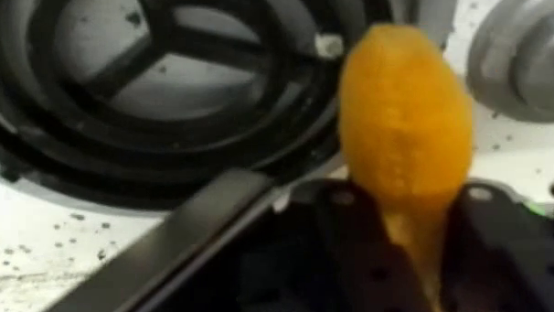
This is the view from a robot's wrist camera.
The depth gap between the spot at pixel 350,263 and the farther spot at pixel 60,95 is 5 cm.
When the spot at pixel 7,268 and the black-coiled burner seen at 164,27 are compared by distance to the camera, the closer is the black-coiled burner seen at 164,27.
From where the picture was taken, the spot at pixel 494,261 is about 11 cm away.
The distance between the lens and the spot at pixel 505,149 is 19 cm.
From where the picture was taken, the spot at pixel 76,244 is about 21 cm away.
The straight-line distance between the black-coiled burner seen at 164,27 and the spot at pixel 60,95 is 3 cm.
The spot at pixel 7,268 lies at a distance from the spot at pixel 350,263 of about 15 cm.
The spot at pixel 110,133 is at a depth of 16 cm.
